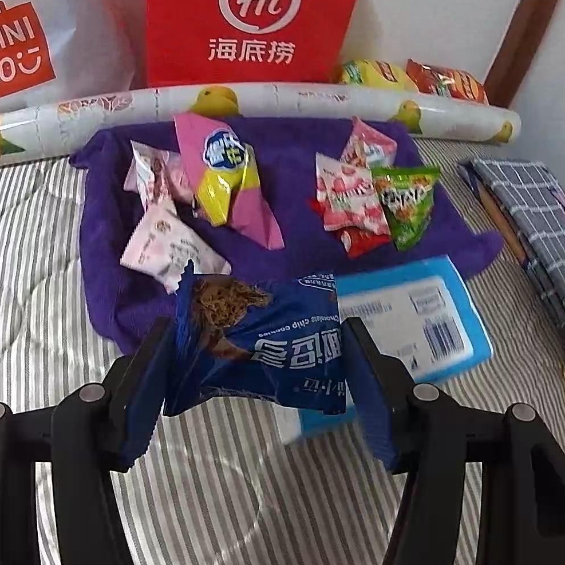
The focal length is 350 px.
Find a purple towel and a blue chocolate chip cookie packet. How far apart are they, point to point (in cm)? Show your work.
Purple towel: pixel (125, 300), depth ≈ 20.7 cm
Blue chocolate chip cookie packet: pixel (268, 342), depth ≈ 10.4 cm
Gap across the image ≈ 8.7 cm
Depth gap = 20.7 − 10.4 = 10.3 cm
Straight-line distance = √(gap across the image² + depth gap²) = √(8.7² + 10.3²) = 13.5 cm
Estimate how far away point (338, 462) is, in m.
0.20
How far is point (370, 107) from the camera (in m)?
0.38
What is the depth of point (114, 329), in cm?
19.2
